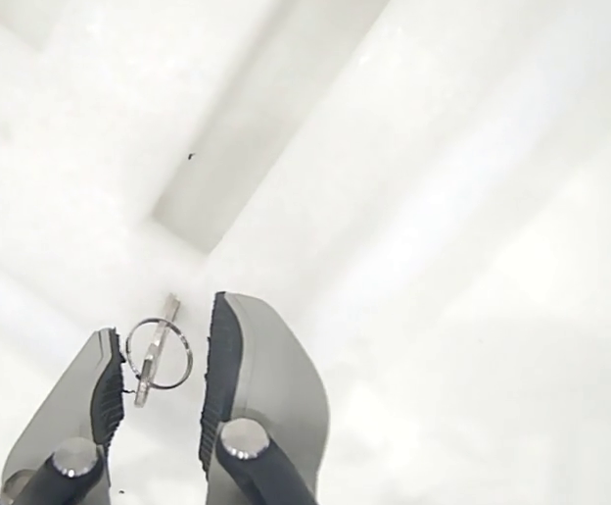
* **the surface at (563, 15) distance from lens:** 5 inches
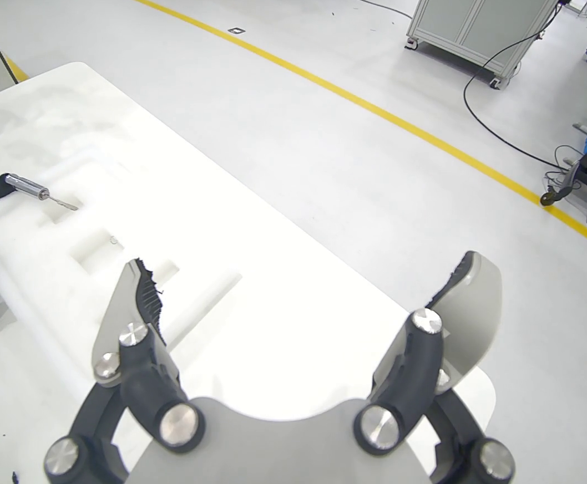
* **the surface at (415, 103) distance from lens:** 75 inches
